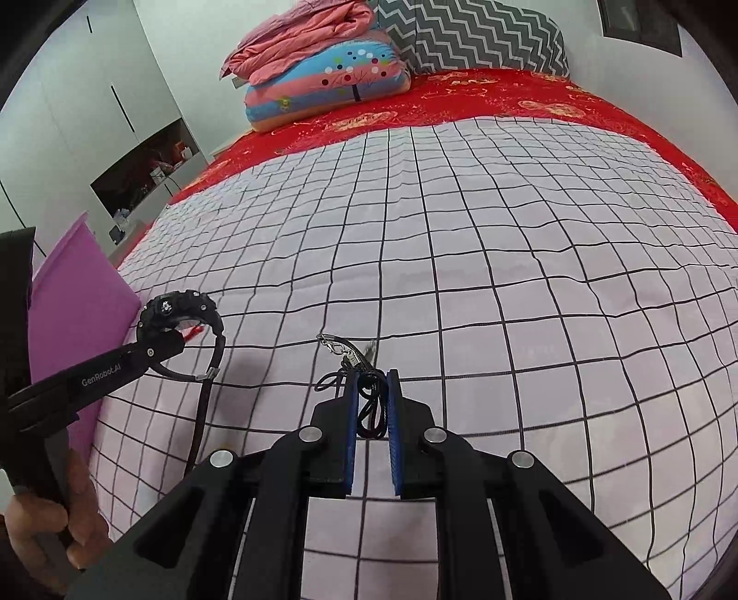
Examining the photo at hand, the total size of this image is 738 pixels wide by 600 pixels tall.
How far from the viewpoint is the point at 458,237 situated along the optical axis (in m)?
0.255

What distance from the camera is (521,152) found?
35.0 cm

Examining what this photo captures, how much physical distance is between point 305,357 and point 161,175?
2.327 metres

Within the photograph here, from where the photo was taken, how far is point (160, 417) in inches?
8.39

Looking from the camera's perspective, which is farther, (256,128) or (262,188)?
(256,128)

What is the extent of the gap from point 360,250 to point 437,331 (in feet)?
0.401

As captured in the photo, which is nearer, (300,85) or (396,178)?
(396,178)

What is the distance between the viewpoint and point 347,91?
30.23 inches

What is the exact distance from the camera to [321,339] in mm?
213

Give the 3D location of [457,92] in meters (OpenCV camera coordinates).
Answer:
(0.305, -0.782, 0.734)

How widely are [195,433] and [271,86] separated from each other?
3.629 ft

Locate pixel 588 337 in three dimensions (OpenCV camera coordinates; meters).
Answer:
(0.159, 0.016, 0.162)

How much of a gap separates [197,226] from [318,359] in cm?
43.2

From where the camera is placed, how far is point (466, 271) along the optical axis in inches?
8.93

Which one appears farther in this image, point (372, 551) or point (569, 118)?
point (569, 118)

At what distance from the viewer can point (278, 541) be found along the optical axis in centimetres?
3.8

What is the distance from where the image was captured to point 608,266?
0.618 feet

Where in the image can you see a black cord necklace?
(369, 406)
